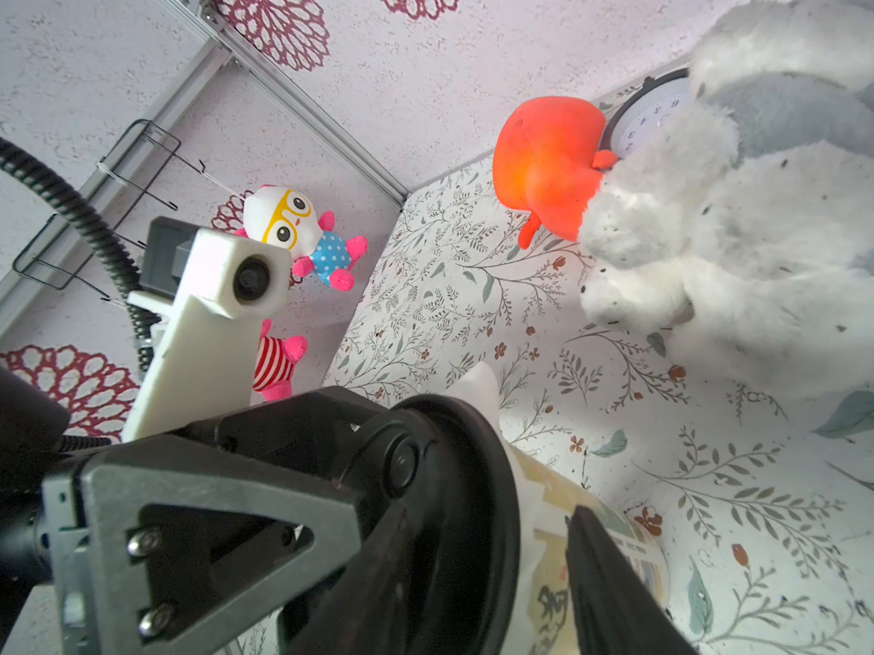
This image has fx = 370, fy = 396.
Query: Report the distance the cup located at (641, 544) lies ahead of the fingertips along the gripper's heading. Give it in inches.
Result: Looks like 2.4 inches.
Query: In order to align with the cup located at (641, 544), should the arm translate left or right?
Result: My answer: right.
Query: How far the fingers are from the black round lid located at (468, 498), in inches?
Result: Close to 0.4 inches.
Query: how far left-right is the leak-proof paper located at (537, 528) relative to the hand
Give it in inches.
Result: Just about 0.5 inches to the right.
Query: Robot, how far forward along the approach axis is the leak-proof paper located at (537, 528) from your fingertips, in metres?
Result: About 0.008 metres along the axis.
